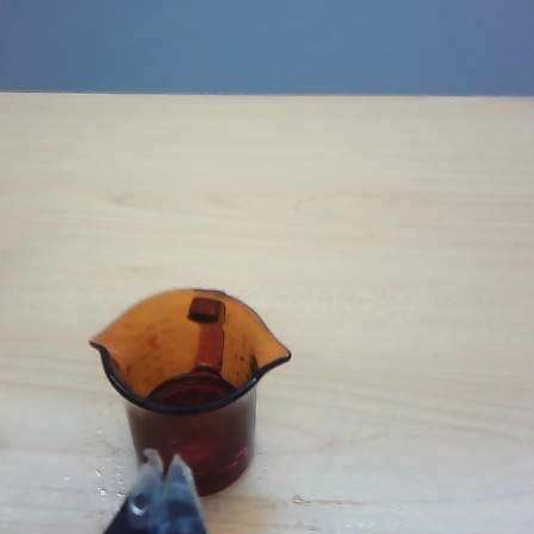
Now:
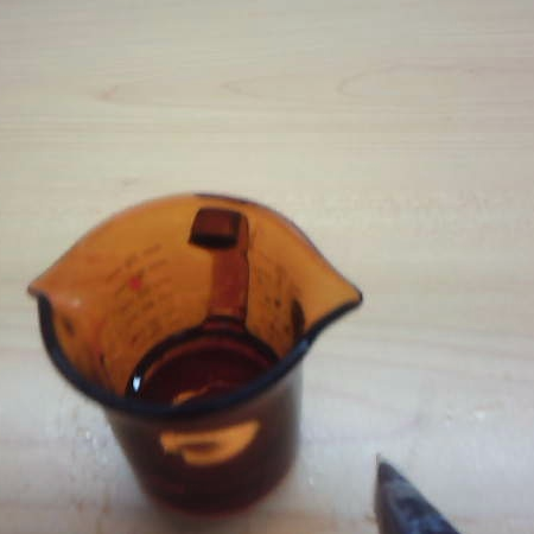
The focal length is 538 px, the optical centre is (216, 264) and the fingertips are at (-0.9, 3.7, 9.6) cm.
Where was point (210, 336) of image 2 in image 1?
[196, 380]
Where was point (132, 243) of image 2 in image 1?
[152, 317]
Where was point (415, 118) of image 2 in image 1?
[349, 233]
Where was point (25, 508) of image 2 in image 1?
[64, 490]
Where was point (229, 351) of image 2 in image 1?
[208, 390]
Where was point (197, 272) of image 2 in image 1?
[191, 337]
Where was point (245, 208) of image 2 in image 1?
[223, 298]
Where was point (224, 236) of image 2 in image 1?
[210, 315]
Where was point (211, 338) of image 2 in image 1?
[197, 381]
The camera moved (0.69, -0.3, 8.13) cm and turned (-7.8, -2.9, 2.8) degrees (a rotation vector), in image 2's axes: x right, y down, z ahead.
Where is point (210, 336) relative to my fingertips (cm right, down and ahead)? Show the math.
In image 1: (196, 380)
Lens distortion: small
With the camera's turn undone = (196, 380) rotated by (7.8, 2.9, -2.8) degrees = (227, 305)
Shift in y = 305 - 336 = -31 px
Pixels from centre = 305 - 264 = 41 px
Depth = (focal length * move down - pixels from centre * move ahead) / shift = (538 * (-0.3) - 41 * 8.13) / (-31) = (-161.4 - 333.33) / (-31) = -494.73 / (-31) = 16.0 cm
Right of the camera = (x - centre x) * depth / focal length = (210 - 216) * 16.0 / 538 = -0.2 cm
Down from the camera = (y - centre y) * depth / focal length = (336 - 264) * 16.0 / 538 = 2.1 cm
From the fingertips = (right, down, depth) - fingertips = (-0.2, 2.1, 16.0) - (-0.9, 3.7, 9.6) = (0.7, -1.6, 6.4) cm
Between the fingers? no
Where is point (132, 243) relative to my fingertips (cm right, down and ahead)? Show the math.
In image 1: (152, 317)
Lens distortion: small
With the camera's turn undone = (152, 317) rotated by (7.8, 2.9, -2.8) degrees = (181, 246)
Shift in x = 181 - 132 = 49 px
Pixels from centre = 181 - 216 = -35 px
Depth = (focal length * move right - pixels from centre * move ahead) / shift = (538 * 0.69 - (-35) * 8.13) / 49 = (371.22 - (-284.55)) / 49 = 655.77 / 49 = 13.4 cm
Right of the camera = (x - centre x) * depth / focal length = (132 - 216) * 13.4 / 538 = -2.1 cm
Down from the camera = (y - centre y) * depth / focal length = (243 - 264) * 13.4 / 538 = -0.5 cm
From the fingertips = (right, down, depth) - fingertips = (-2.1, -0.5, 13.4) - (-0.9, 3.7, 9.6) = (-1.2, -4.2, 3.8) cm
Between the fingers? no
